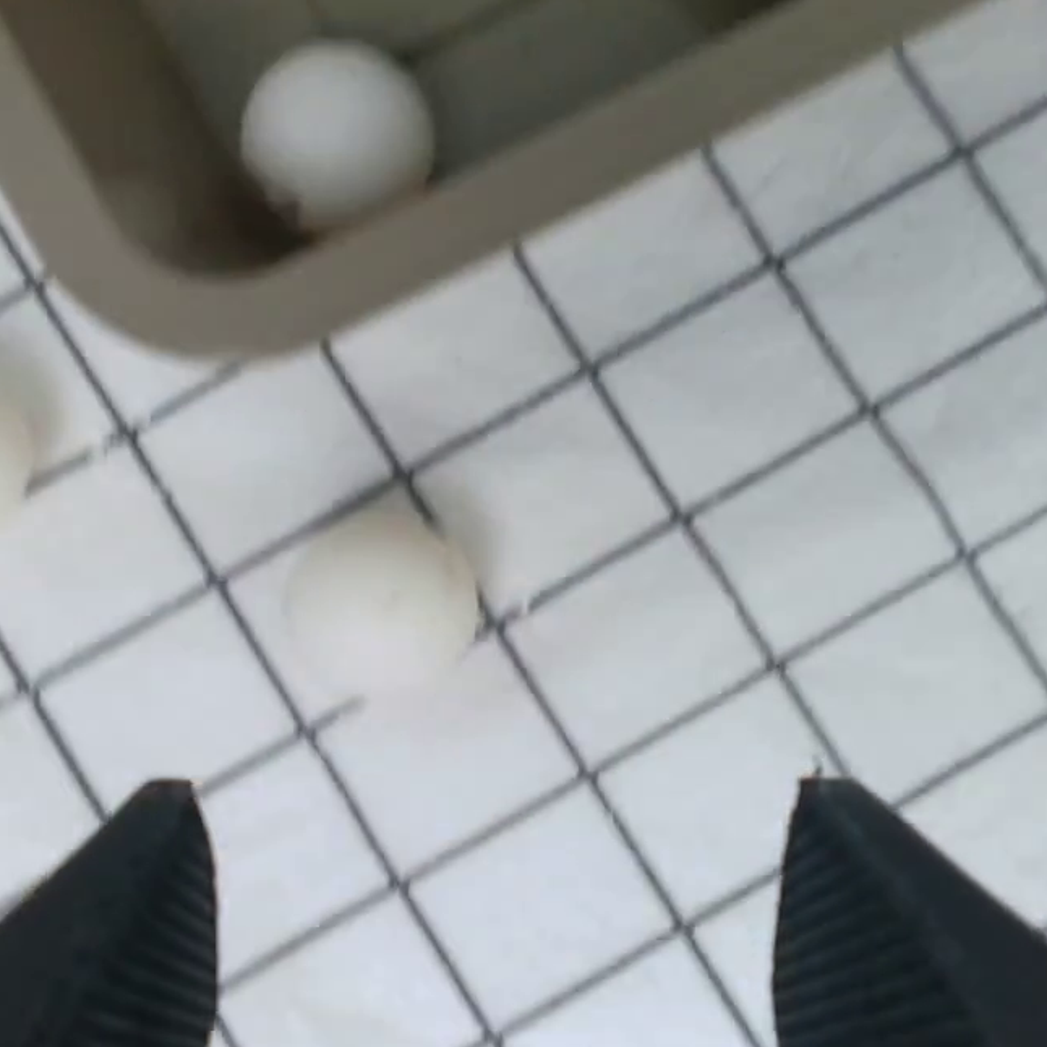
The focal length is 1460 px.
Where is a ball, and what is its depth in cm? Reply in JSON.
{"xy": [336, 128], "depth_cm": 29.5}
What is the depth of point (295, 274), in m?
0.235
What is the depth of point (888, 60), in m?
0.325
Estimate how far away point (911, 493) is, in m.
0.320
